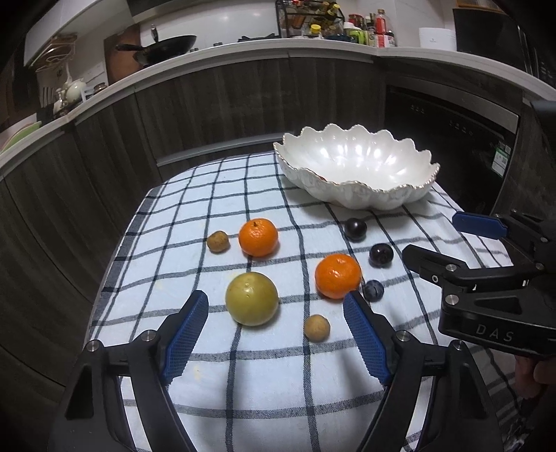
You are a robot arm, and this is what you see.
1. What distance separates point [160, 280] from the camera? Answer in centimetres.
23.1
2. I want to know how far point [137, 225] is from the camera. Answer in centimetres.
31.3
3. Distance to point [188, 167] exceeds distance to point [369, 269] by how much? Answer in centimetres.
58.5
4. Compute the depth of point [215, 276] in camera coordinates. Answer in centimetres.
23.3
5. What distance is point [360, 82] from the camera at? Answer in centimetres.
65.3
6. I need to know if point [336, 122] is closer than 200cm to the camera. (yes/no)
yes
